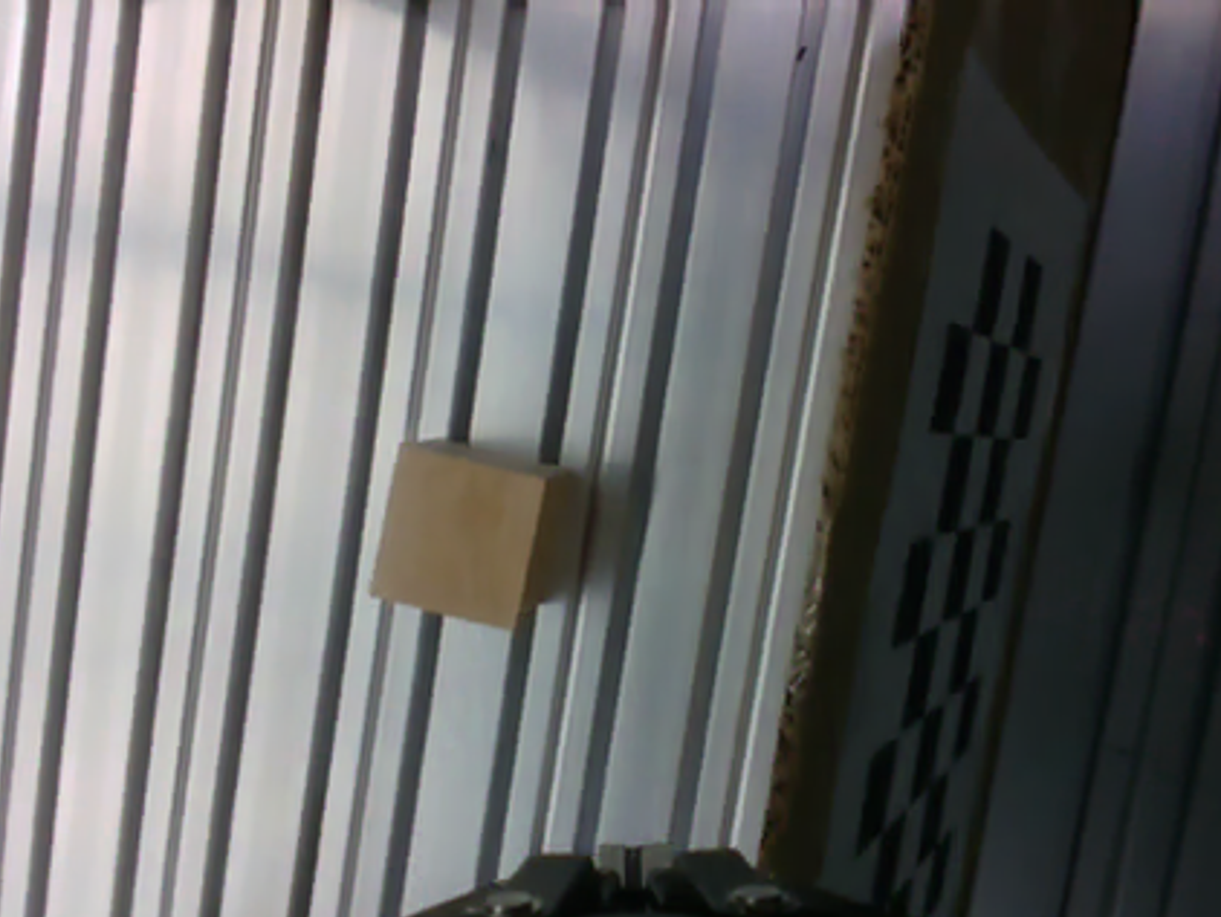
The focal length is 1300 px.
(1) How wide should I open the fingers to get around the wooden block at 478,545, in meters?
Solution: about 0.062 meters
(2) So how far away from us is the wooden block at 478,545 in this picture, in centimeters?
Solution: about 49.3 centimeters
